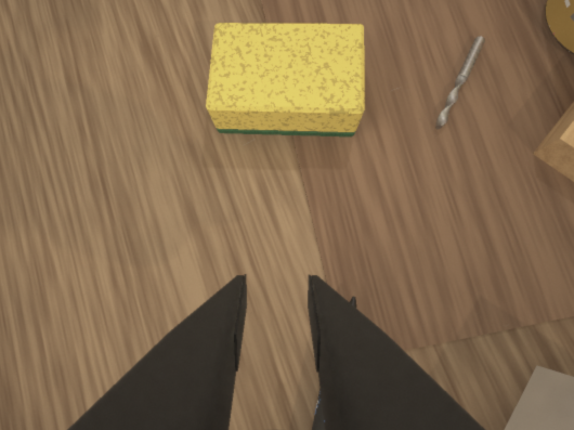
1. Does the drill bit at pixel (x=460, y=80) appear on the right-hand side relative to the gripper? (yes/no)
Yes
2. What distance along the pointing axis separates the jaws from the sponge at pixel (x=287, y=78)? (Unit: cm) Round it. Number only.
8
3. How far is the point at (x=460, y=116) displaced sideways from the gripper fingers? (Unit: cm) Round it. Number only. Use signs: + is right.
+11
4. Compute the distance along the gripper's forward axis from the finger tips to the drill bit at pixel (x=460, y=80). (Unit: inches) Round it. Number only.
4
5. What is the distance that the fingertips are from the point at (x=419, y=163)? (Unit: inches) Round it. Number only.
5
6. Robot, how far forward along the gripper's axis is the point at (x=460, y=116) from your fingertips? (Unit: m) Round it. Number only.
0.10
